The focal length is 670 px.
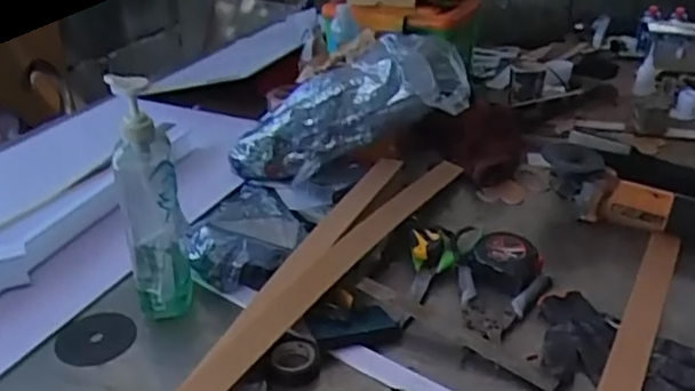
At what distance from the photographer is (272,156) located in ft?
3.48

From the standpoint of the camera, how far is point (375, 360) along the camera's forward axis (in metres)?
0.74

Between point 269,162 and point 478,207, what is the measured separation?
338 mm

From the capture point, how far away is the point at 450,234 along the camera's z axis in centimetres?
90.7

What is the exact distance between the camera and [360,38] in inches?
47.12

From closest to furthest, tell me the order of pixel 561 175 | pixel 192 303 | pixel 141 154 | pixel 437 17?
pixel 141 154, pixel 192 303, pixel 561 175, pixel 437 17

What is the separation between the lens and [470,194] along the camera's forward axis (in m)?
1.08

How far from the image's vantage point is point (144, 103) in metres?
1.37

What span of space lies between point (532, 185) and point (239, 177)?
0.47 meters

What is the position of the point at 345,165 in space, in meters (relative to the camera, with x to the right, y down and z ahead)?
(-0.003, -0.050, 1.107)

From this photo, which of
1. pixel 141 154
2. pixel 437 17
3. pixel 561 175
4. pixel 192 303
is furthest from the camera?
pixel 437 17

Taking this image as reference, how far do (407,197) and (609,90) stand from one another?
2.197 ft

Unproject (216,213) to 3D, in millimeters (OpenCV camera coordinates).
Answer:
(-188, 25, 968)

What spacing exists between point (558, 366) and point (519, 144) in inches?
22.30

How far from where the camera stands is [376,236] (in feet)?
2.99

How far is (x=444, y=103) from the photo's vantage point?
1.03m

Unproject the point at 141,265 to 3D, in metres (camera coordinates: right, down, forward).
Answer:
(-0.237, 0.081, 0.776)

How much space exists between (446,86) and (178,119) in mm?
580

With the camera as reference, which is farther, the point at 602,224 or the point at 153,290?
the point at 602,224

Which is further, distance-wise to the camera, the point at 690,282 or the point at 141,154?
the point at 690,282

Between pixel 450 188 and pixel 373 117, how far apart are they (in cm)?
18.2

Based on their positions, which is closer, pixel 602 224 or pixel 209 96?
pixel 602 224

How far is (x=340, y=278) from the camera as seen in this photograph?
83.4cm
